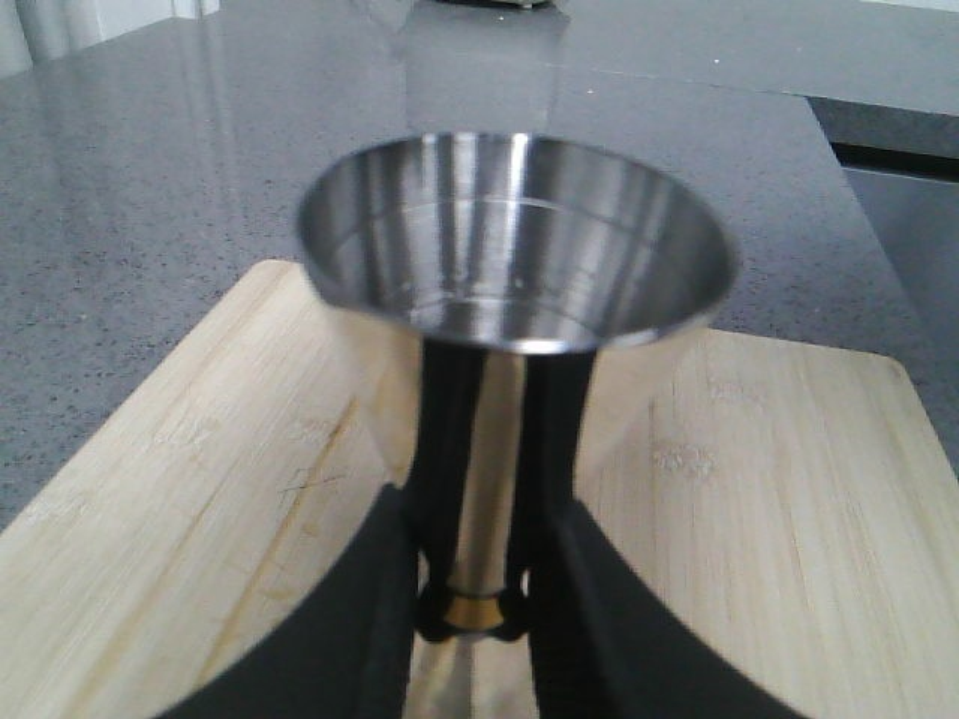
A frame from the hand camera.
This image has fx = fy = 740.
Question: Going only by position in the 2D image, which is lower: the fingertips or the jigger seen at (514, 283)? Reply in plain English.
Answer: The fingertips are lower in the 2D image.

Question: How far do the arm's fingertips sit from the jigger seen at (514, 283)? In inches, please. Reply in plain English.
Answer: The fingertips are 1.6 inches from the jigger seen at (514, 283).

